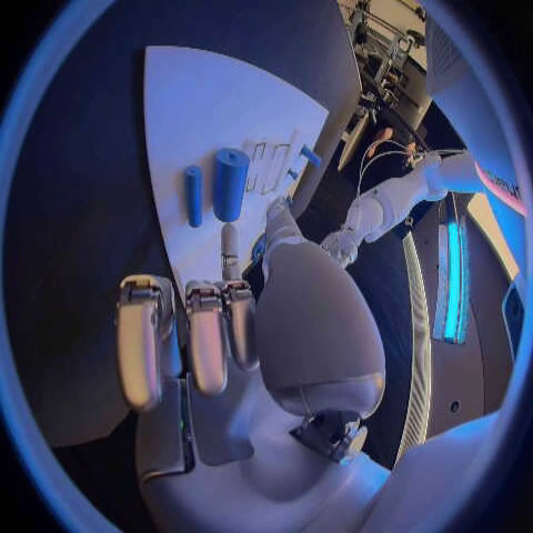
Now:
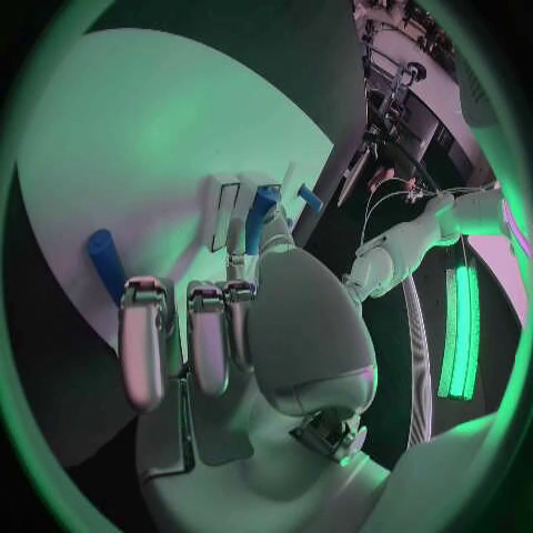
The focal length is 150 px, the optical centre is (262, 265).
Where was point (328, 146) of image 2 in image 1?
[324, 113]
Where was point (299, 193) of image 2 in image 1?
[301, 153]
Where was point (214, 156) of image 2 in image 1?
[250, 126]
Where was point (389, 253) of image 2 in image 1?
[379, 203]
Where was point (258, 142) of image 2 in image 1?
[274, 116]
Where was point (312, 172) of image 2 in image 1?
[312, 136]
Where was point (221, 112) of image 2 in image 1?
[255, 100]
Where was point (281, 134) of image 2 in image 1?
[288, 110]
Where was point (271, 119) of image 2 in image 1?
[282, 100]
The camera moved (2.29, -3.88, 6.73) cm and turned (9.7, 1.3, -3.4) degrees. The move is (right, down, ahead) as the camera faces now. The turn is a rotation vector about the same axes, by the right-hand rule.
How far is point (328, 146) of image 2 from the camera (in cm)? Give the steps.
Match in image 1: (324, 113)
Lens distortion: too large to triangulate
Depth ~ 23.4 cm
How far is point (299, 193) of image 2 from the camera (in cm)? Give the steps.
Match in image 1: (301, 153)
Lens distortion: too large to triangulate
Depth ~ 23.3 cm
